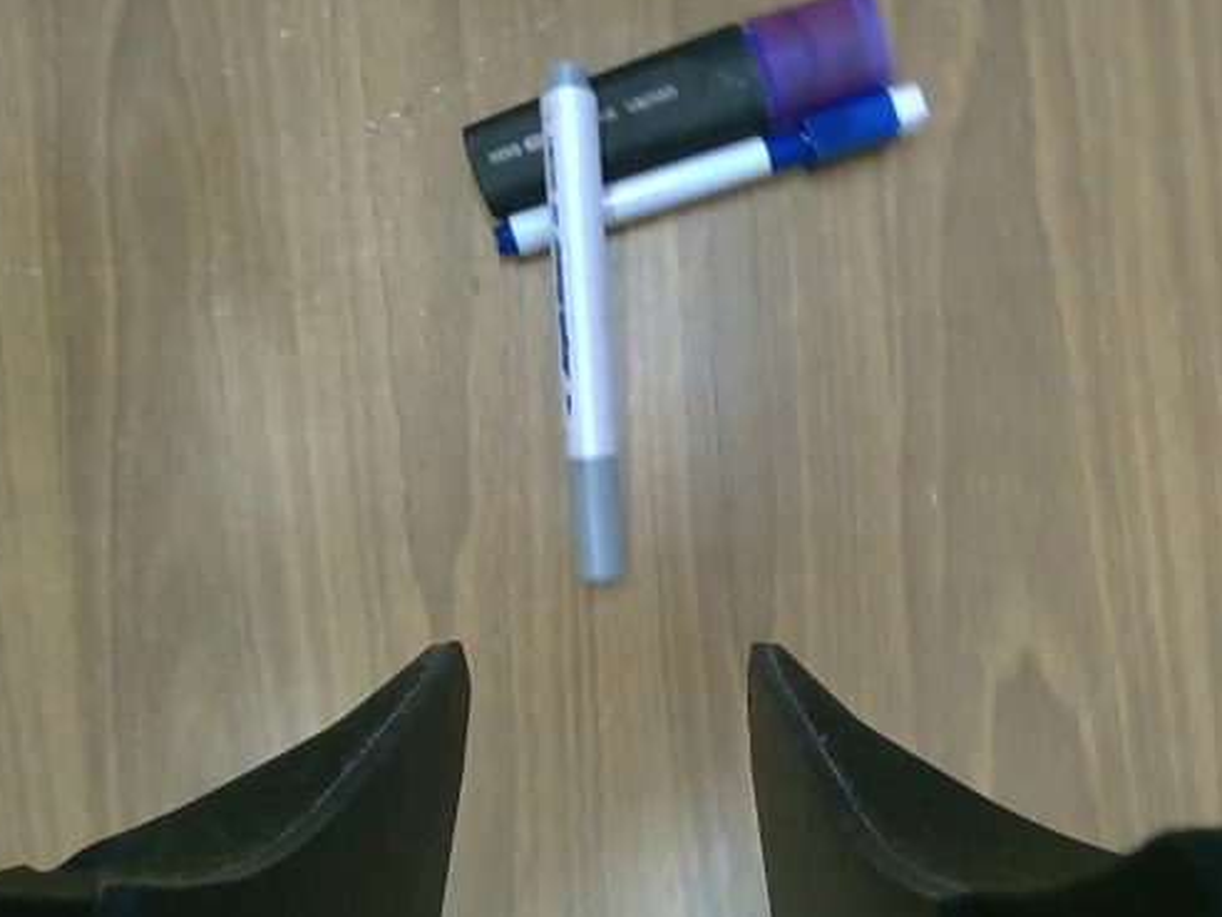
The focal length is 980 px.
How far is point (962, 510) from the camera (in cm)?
25.4
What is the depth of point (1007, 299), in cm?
25.4
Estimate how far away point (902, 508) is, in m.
0.253
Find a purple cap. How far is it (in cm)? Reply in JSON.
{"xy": [823, 50], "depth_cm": 23.7}
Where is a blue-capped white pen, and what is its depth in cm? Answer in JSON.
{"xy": [873, 118], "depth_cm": 24.0}
